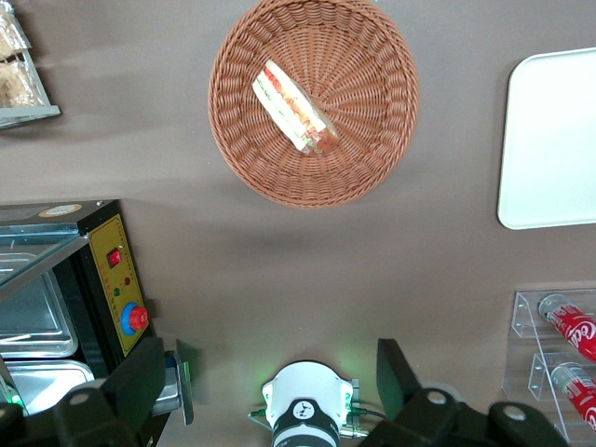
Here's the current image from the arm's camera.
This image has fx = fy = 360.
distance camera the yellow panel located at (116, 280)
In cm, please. 60.6 centimetres
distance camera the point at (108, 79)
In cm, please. 55.4 centimetres
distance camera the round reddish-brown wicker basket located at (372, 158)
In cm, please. 54.9 centimetres
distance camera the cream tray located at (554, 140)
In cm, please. 55.3 centimetres
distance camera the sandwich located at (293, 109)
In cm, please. 46.1 centimetres
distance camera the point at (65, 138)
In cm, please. 59.1 centimetres
